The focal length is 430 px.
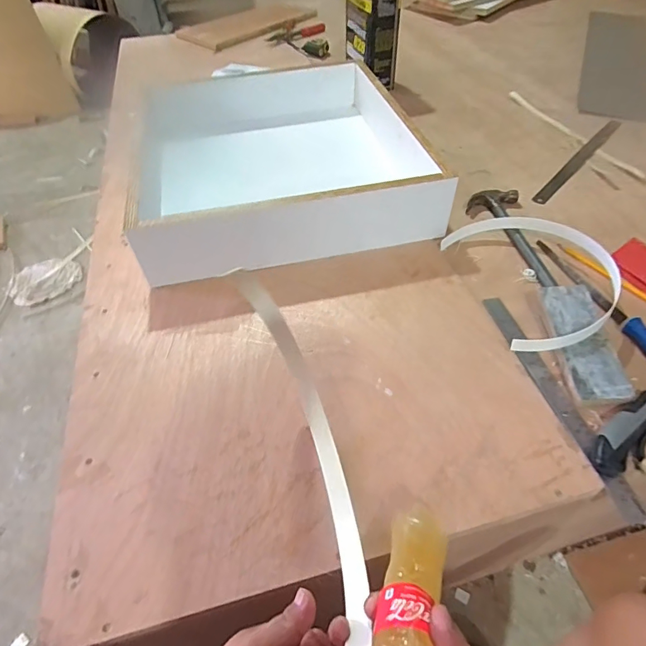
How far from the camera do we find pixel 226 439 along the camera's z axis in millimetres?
523

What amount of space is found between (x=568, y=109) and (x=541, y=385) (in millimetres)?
808

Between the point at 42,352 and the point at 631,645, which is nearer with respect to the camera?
the point at 631,645

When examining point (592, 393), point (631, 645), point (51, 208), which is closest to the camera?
point (631, 645)

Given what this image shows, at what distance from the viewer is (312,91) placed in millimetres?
994

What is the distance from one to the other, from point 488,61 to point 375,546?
1.266 m

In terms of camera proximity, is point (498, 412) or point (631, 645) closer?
point (631, 645)

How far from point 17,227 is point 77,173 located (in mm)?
342

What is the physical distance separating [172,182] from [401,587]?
74.9 cm

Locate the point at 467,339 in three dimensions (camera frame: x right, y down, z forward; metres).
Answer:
(0.201, 0.023, 0.602)

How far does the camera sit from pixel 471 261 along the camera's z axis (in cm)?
71.3

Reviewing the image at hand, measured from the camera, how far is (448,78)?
114.5 cm

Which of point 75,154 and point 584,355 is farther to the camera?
point 75,154

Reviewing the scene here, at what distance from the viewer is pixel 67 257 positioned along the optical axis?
4.232 ft

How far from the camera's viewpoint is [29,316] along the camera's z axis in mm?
1177

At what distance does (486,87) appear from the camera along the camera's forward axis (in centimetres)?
111.3

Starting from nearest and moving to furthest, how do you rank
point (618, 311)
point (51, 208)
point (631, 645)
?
1. point (631, 645)
2. point (618, 311)
3. point (51, 208)

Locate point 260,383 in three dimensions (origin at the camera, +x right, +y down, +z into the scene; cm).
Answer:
(-8.4, 8.1, 57.6)

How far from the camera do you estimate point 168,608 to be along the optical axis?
16.23 inches

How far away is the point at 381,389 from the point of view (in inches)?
22.06

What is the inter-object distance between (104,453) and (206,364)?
0.531 ft

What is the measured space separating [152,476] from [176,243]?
331 millimetres

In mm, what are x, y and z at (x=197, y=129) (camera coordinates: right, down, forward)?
(-263, -405, 907)
